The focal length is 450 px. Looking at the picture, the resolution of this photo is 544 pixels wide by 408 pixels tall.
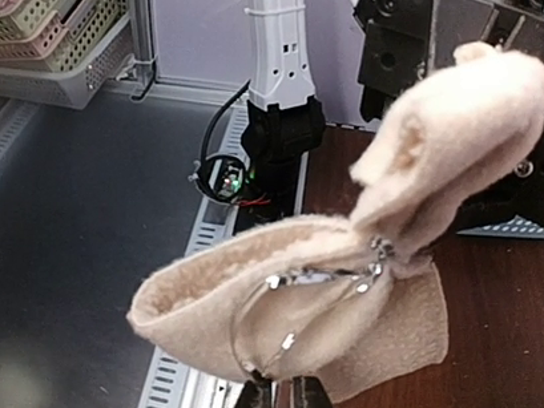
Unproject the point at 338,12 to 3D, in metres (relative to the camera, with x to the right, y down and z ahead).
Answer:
(0.102, -0.291, 0.642)

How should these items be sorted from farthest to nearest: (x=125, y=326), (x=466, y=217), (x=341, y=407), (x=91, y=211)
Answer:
(x=91, y=211)
(x=125, y=326)
(x=341, y=407)
(x=466, y=217)

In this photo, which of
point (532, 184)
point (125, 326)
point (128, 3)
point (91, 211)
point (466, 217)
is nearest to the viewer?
point (466, 217)

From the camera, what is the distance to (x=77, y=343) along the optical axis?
0.439m

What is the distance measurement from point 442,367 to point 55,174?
55.8 centimetres

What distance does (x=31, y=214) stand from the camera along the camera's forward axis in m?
0.545

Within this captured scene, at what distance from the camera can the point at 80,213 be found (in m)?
0.554

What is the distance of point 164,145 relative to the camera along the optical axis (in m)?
0.648

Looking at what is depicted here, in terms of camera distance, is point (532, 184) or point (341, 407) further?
point (341, 407)

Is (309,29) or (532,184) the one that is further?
(309,29)

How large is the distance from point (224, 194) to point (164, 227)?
0.306 ft

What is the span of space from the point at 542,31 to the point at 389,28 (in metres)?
0.055

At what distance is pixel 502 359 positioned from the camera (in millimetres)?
453

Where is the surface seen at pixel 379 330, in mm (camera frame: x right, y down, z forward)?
(26, 31, 104)

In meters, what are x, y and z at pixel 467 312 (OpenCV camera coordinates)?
(0.231, 0.134, 0.495)

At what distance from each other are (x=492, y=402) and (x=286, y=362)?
17.55 inches

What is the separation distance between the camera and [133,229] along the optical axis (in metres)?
0.545

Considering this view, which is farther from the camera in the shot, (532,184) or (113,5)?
(113,5)

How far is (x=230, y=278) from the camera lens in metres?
0.082

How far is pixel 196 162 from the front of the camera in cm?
62.9

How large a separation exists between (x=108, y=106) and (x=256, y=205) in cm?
32.3

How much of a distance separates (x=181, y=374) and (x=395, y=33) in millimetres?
390

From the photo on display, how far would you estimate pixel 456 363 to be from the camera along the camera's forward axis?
45.2 cm
